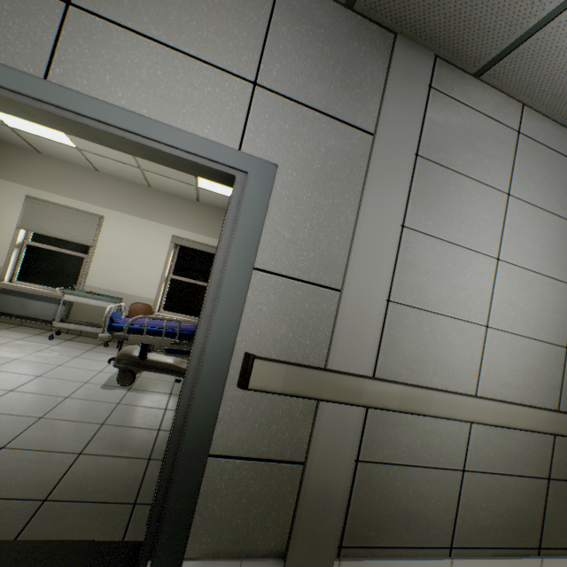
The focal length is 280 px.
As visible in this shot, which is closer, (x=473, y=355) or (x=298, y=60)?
(x=298, y=60)

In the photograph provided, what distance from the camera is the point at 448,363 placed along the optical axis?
1881 millimetres

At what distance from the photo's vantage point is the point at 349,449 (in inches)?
64.9

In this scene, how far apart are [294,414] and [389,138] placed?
69.1 inches

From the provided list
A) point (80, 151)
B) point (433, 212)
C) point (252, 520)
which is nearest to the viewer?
point (252, 520)

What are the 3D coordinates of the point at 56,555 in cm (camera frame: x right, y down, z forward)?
(-109, 131, 136)

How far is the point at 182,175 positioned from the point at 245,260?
420 cm

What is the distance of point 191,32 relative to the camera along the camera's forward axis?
4.91 ft

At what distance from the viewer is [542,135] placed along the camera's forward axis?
7.11 feet

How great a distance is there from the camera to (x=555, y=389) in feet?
7.01

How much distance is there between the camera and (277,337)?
1.58 m

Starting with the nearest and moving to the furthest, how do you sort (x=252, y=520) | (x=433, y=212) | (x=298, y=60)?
1. (x=252, y=520)
2. (x=298, y=60)
3. (x=433, y=212)

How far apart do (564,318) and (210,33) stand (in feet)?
10.2

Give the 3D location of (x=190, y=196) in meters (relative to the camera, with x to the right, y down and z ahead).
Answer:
(-1.95, -1.84, 5.98)

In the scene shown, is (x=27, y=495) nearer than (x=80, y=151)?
Yes

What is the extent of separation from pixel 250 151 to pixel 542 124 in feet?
7.54

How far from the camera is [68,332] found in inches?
219

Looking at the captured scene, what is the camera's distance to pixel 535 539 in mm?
2049

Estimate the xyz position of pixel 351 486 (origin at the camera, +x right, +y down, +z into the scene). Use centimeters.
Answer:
(40, 120, 167)

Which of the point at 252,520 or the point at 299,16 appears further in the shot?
the point at 299,16

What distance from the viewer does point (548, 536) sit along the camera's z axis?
209cm

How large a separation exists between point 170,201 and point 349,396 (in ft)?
19.2

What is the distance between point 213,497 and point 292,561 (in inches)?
23.0
